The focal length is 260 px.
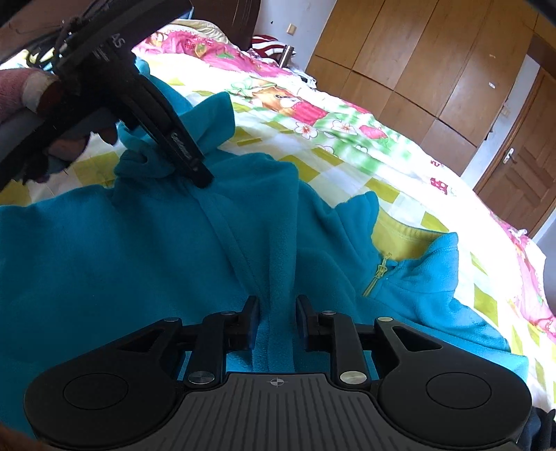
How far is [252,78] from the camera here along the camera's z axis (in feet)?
2.015

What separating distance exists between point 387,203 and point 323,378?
37.1 centimetres

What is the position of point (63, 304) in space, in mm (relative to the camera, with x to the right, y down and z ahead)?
(-132, 40, 114)

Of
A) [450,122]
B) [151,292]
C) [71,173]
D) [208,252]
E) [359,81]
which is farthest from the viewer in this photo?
[359,81]

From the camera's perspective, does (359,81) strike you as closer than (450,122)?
No

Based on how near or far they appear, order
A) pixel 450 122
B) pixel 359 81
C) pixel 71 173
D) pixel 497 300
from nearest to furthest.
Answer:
1. pixel 71 173
2. pixel 497 300
3. pixel 450 122
4. pixel 359 81

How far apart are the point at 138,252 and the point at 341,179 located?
315 millimetres

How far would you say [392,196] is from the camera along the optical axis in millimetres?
397

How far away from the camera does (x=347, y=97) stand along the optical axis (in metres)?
2.022

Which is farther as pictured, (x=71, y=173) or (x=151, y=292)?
(x=71, y=173)

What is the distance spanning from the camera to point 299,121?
513 millimetres

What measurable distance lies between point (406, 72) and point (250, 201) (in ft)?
7.335

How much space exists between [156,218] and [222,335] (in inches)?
5.25

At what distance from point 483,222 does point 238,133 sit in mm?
514

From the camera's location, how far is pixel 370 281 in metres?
0.230

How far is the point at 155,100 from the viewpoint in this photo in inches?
5.63

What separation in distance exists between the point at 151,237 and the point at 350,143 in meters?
0.470

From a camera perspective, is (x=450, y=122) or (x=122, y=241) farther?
(x=450, y=122)

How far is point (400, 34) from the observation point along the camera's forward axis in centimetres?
147.9

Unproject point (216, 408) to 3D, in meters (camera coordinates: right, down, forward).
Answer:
(-0.013, 0.036, 0.046)

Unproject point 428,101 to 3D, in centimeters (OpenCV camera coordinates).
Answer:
(121.4, -111.5, 162.4)

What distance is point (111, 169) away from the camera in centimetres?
22.7

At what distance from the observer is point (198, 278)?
0.151 metres
